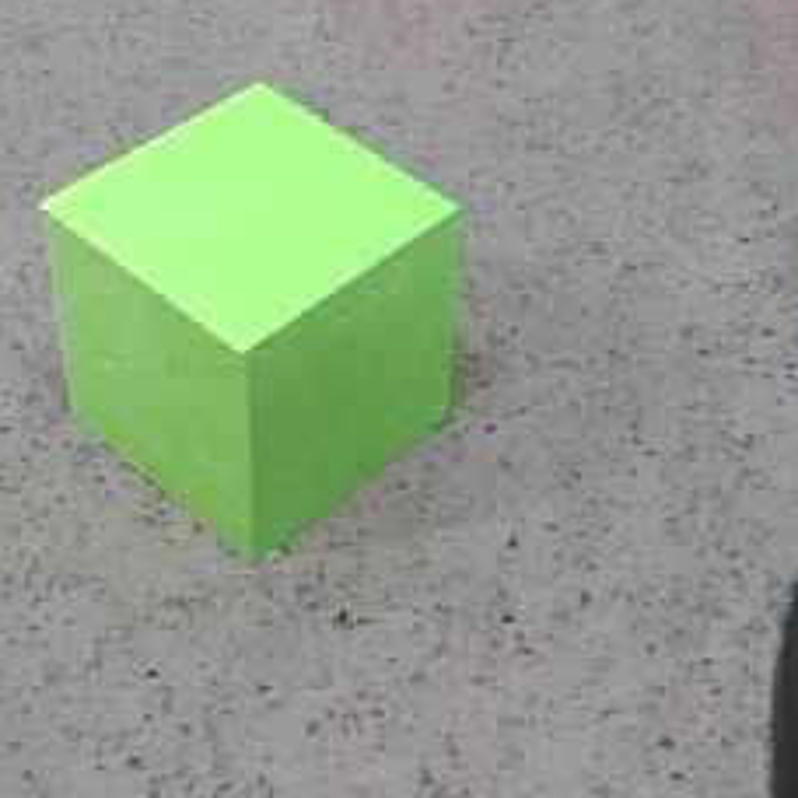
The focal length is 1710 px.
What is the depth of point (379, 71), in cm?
47.6
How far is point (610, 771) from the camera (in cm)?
32.1
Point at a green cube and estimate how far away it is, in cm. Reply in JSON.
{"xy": [257, 271], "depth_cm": 32.5}
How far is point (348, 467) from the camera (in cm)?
35.9
